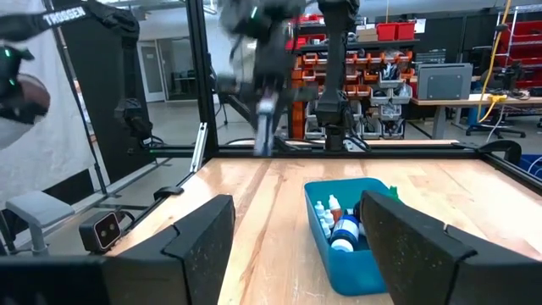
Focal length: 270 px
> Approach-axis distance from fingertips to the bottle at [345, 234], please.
I'd say 198 mm.
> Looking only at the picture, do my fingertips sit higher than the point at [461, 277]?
Yes.
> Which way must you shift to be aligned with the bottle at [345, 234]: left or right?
Pretty sure it's right.
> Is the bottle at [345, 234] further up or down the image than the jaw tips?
In the image, the bottle at [345, 234] appears further down.
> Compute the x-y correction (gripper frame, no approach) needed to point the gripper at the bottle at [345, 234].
Go 84 mm to the right and 165 mm down.
